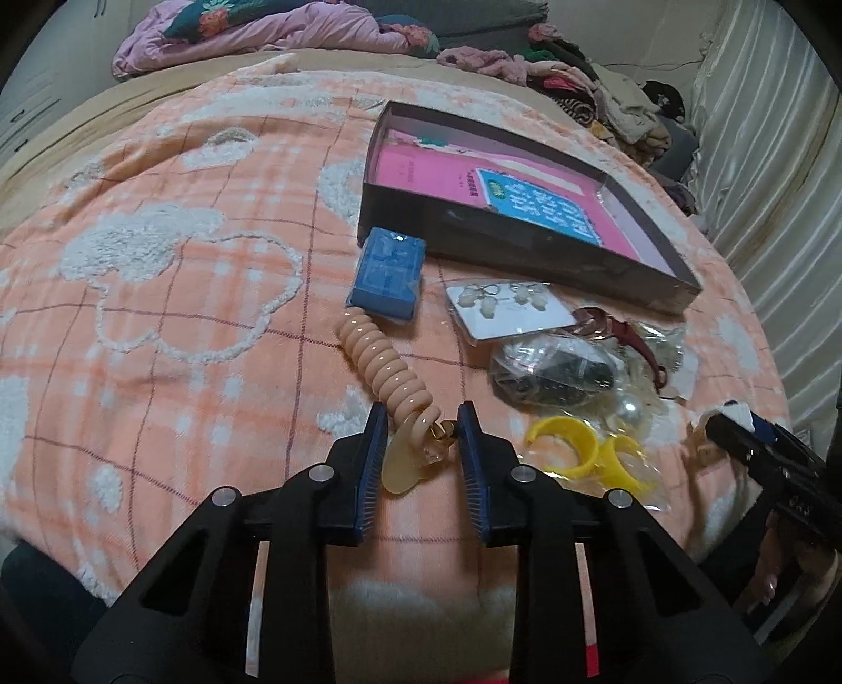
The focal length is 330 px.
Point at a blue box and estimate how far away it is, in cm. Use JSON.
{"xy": [387, 273], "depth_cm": 14.6}
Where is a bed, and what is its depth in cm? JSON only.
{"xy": [157, 295], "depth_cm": 12.8}
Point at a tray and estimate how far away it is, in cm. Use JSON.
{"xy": [525, 247], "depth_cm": 18.4}
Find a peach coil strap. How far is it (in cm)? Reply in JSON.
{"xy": [384, 369], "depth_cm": 12.7}
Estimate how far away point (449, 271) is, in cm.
18.9
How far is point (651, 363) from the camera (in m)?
0.165
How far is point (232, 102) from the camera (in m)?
0.317
